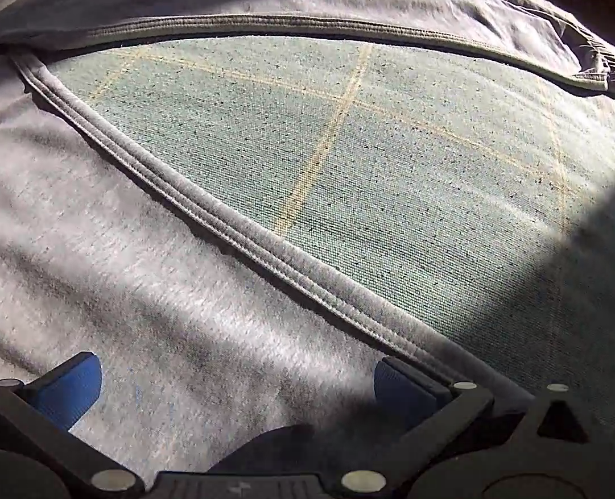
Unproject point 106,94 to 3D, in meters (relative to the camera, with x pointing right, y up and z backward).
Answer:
(-0.132, 0.107, -0.249)

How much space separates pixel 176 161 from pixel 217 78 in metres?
0.08

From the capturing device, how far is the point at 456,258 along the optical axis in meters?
0.21

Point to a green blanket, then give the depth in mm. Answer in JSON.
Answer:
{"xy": [397, 166], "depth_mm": 239}

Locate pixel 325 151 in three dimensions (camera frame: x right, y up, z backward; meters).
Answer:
(0.011, 0.056, -0.238)

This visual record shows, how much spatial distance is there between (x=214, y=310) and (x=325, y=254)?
2.33 inches

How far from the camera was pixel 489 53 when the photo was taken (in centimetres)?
31.8

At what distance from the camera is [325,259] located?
20.2cm

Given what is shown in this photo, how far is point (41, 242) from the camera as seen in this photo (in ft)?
0.61

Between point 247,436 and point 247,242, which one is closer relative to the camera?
point 247,436

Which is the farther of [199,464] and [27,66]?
[27,66]

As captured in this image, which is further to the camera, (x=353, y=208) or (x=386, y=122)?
(x=386, y=122)

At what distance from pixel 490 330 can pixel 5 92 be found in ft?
1.17

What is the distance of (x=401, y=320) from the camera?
0.19 meters

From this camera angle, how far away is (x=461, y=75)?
296 mm

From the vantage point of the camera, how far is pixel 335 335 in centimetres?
18.2

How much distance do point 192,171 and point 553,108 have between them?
0.964 ft

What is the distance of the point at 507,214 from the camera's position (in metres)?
0.23
